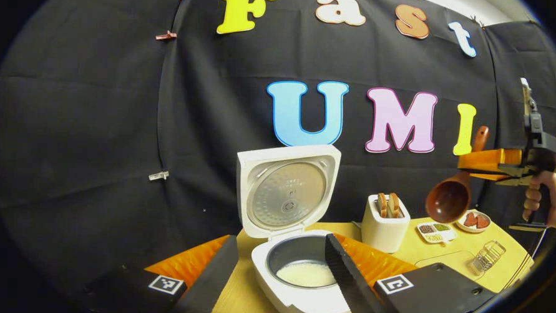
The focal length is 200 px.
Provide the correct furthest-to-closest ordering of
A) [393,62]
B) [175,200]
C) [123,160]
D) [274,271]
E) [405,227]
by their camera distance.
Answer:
[175,200], [393,62], [123,160], [405,227], [274,271]

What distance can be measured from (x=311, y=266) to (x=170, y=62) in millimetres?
1055

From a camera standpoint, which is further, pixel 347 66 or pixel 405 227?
pixel 347 66

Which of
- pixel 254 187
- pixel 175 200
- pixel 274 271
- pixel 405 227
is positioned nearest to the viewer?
pixel 254 187

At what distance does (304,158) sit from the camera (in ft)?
1.359

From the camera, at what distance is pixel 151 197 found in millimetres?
732

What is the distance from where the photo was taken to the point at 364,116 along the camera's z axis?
0.753 m

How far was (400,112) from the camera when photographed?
714 millimetres

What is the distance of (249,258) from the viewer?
56.1cm

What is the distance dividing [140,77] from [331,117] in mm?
825

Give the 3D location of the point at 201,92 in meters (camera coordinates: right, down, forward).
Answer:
(-0.331, -0.307, 0.771)

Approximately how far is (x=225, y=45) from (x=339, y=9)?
0.565 meters

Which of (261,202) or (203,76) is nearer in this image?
(261,202)

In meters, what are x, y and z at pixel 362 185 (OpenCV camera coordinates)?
(0.370, 0.149, 0.810)

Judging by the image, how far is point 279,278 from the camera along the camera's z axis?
327 mm

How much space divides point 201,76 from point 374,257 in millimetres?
892

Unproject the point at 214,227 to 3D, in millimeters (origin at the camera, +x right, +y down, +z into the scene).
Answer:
(-321, 410, 922)

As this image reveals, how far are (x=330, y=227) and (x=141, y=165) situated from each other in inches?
32.97

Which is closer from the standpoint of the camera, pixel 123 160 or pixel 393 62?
pixel 123 160

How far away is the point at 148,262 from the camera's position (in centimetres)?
64.8

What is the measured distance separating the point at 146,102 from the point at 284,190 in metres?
0.710

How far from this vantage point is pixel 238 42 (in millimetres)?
722

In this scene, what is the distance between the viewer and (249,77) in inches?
29.83
